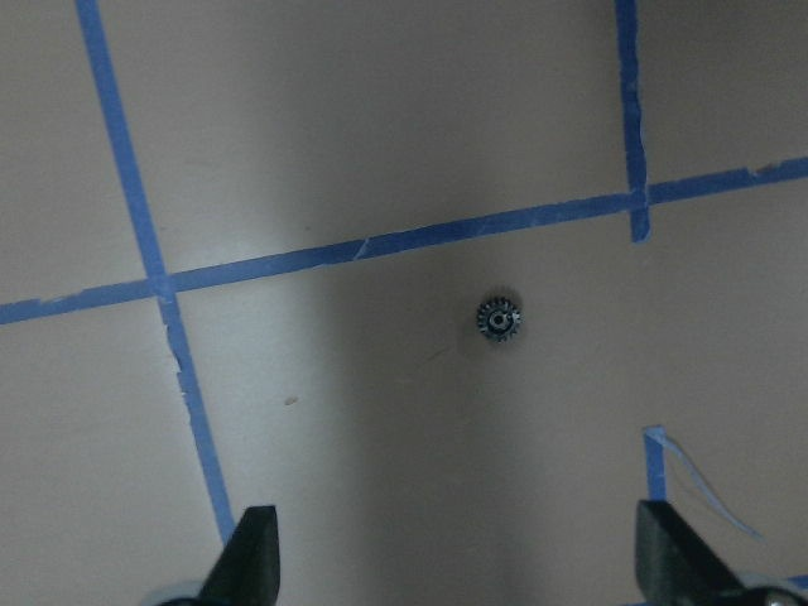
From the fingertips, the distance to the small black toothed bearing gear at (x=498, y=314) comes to 14.1 cm.
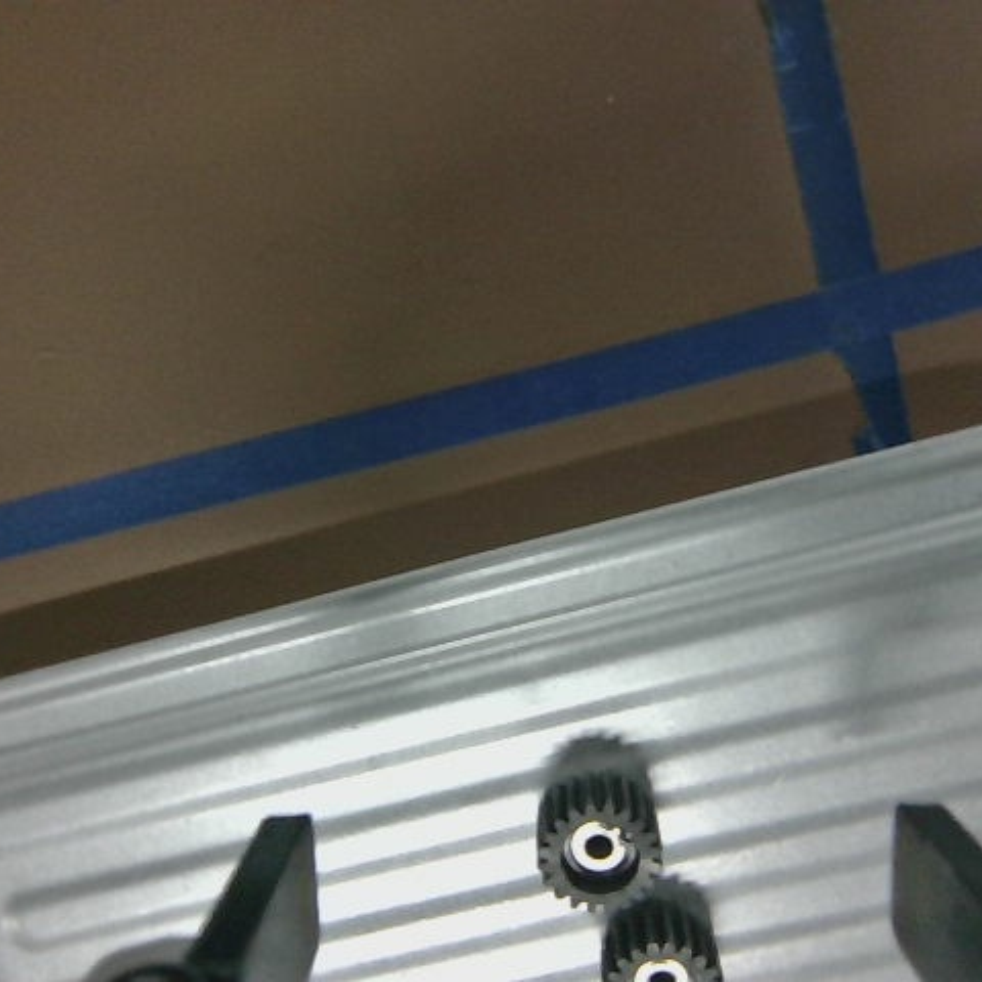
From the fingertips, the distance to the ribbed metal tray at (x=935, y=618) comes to 6.9 cm.
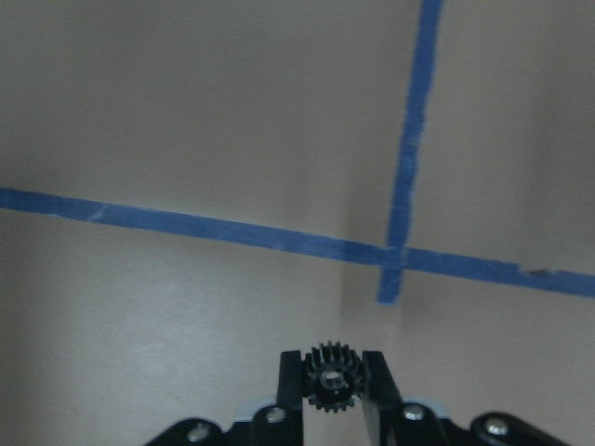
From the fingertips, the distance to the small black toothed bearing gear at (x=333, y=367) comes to 1.6 cm.
